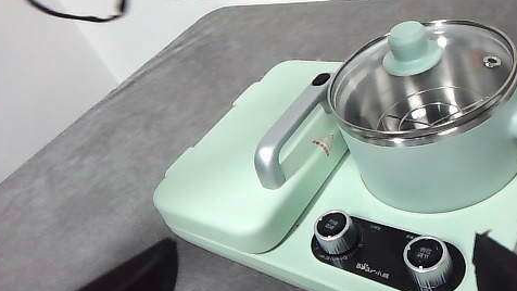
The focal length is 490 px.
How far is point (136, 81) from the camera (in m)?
0.952
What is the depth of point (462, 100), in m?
0.372
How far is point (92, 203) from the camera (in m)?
0.684
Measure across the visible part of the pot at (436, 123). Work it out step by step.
Physical span ≈ 16.6 cm
Edge pixels: (447, 21), (447, 210)
Apparent span = 210 − 21 = 189 px
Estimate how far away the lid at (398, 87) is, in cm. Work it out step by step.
Physical span ≈ 15.2 cm
Edge pixels: (334, 108), (515, 50)
Apparent span = √((515 − 334)² + (108 − 50)²) = 190 px
Depth = focal length × physical span ÷ apparent span = 490 × 15.2 ÷ 190 = 39.2 cm
